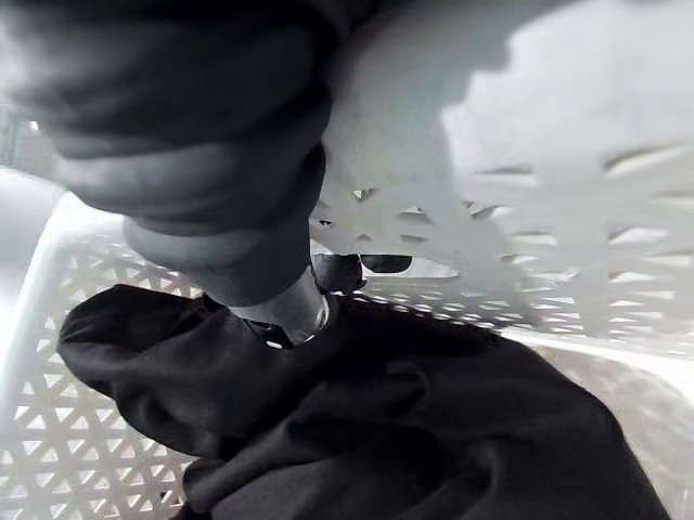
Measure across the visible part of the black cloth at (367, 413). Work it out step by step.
Physical span ≈ 18.1 cm
Edges: (116, 400), (619, 426)
Apparent span = √((619 − 116)² + (426 − 400)²) = 504 px
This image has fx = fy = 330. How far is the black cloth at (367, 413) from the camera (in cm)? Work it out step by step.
Distance from the camera = focal length × physical span ÷ apparent span = 330 × 18.1 ÷ 504 = 11.9 cm
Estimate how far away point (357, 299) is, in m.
0.139
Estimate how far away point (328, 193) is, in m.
0.077
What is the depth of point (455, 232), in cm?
8.0
